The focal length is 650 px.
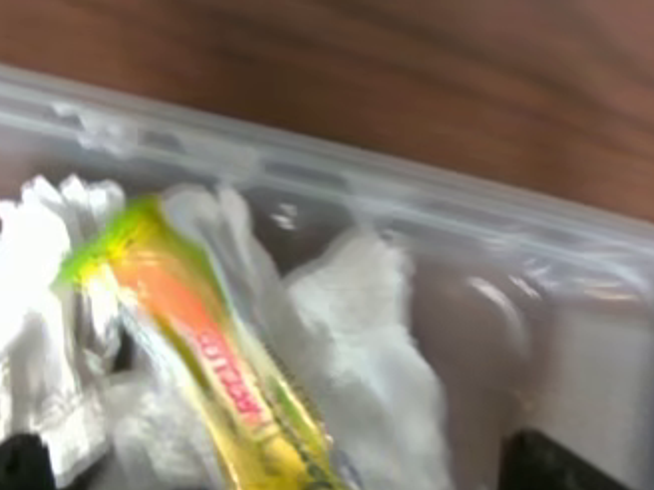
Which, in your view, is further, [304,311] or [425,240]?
[425,240]

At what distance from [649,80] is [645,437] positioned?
0.140m

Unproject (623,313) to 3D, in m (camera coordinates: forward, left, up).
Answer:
(0.260, -0.113, -0.026)

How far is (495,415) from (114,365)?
0.142 meters

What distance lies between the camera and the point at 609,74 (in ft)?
0.878

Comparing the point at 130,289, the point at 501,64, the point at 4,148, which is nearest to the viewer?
the point at 130,289

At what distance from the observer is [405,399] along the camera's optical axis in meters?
0.219

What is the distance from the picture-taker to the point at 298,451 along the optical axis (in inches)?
7.87

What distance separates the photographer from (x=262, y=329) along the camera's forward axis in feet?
0.661

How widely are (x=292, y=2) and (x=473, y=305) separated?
0.137 meters

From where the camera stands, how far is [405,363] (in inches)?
8.57

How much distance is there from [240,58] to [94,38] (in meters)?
0.057

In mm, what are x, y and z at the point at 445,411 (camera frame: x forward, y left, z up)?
(248, -44, -62)

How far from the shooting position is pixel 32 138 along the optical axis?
0.239 m

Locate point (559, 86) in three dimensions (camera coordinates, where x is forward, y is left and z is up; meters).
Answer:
(0.265, -0.092, 0.063)

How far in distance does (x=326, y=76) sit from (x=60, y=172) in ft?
0.358

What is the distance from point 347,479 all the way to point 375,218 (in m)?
0.095

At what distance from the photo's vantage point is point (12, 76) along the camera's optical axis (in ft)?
0.786

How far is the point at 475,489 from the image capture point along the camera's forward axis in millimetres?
250

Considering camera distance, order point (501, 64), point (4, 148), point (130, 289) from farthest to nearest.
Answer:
point (501, 64) → point (4, 148) → point (130, 289)

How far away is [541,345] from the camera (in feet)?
0.834

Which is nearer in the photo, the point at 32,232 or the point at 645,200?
the point at 32,232

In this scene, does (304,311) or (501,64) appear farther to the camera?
(501,64)
